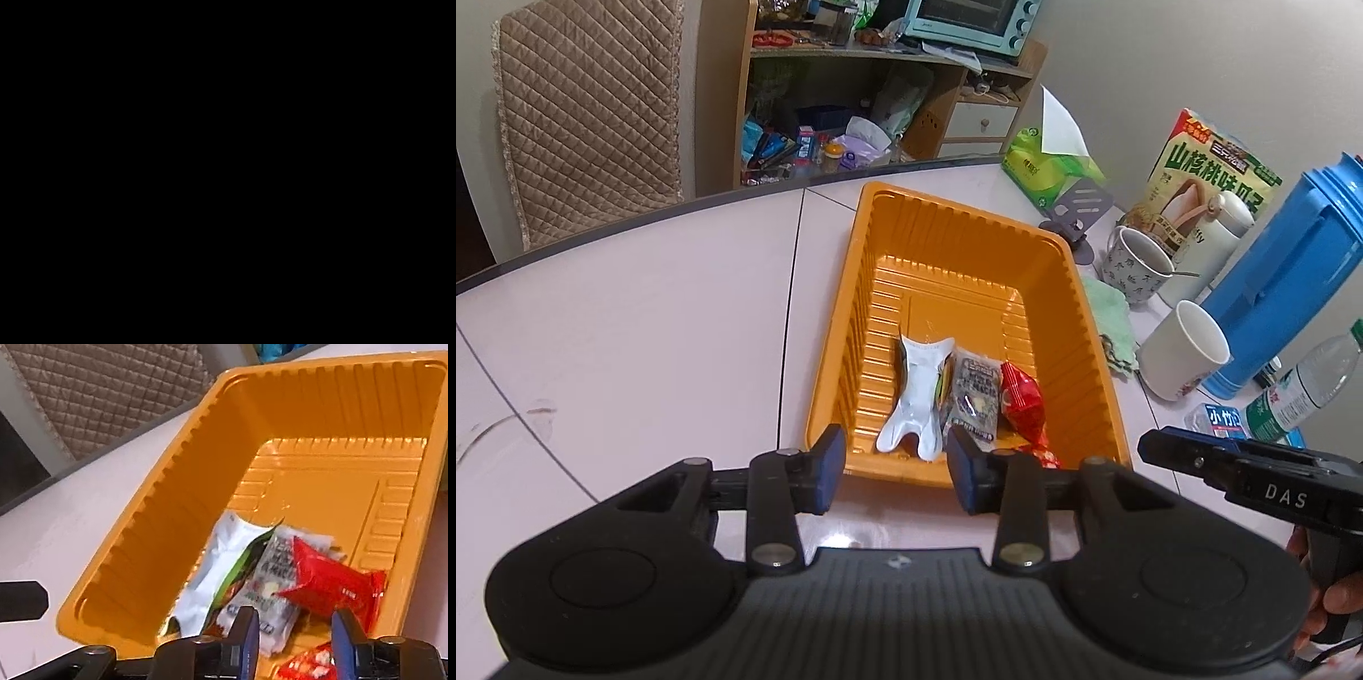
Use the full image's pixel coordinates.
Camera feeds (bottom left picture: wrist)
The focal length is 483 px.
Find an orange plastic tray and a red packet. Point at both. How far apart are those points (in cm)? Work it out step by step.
Orange plastic tray: pixel (180, 457), depth ≈ 36.7 cm
Red packet: pixel (328, 583), depth ≈ 26.3 cm
Offset in the image plane ≈ 13.4 cm
Depth offset = 36.7 - 26.3 = 10.4 cm
Straight-line distance = sqrt(offset in the image plane^2 + depth offset^2) = sqrt(13.4^2 + 10.4^2) = 17.0 cm
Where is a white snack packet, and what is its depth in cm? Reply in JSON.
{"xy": [225, 555], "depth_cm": 32.9}
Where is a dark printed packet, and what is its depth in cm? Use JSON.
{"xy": [277, 574], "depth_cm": 30.0}
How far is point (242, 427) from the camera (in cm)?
42.3
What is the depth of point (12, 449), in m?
2.614
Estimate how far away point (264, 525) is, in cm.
36.8
